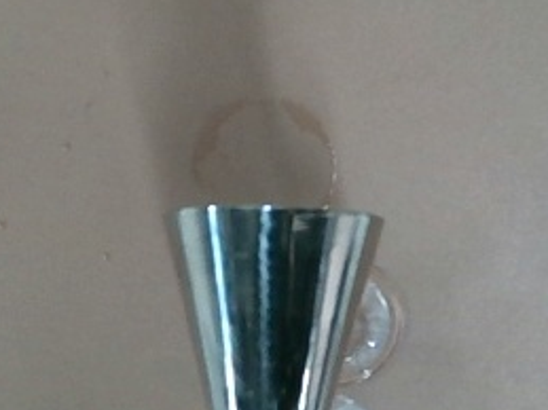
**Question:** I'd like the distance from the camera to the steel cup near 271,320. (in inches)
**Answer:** 5.5 inches

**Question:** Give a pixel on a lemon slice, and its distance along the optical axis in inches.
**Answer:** I can't tell, because I don't see any lemon slice.

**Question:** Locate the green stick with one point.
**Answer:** I don't see the green stick anywhere in the frame.

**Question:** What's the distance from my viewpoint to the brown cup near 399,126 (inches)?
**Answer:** I don't see any brown cup in this image.

